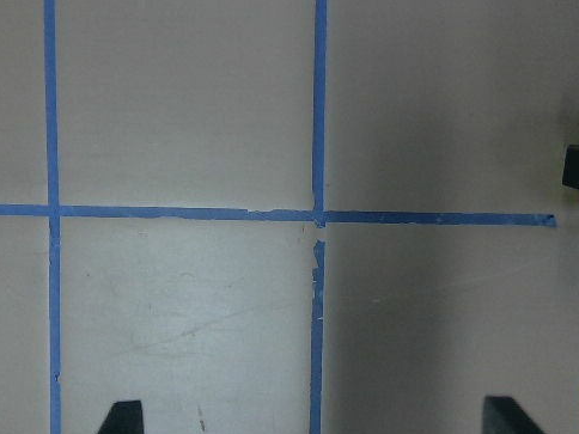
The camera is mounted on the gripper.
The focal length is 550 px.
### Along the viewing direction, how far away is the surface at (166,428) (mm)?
510mm.

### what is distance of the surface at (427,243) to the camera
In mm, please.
490mm.

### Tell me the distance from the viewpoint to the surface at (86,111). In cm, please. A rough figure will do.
49cm.

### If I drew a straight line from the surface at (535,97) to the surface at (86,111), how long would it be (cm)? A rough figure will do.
39cm.

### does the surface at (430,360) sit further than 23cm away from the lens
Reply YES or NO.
YES.

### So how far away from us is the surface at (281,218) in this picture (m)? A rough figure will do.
0.49m.

